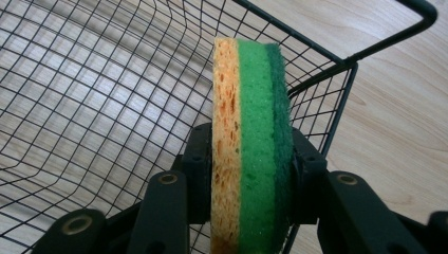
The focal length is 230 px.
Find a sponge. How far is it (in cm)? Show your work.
Location: (253, 141)
Edge pixels: (213, 145), (292, 146)
Apparent span = √((292 − 213)² + (146 − 145)²) = 79 px
Actual span ≈ 2.6 cm
Depth = focal length × actual span ÷ apparent span = 230 × 2.6 ÷ 79 = 7.6 cm
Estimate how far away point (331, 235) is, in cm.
6.6
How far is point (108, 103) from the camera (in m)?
0.167
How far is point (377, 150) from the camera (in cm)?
20.3
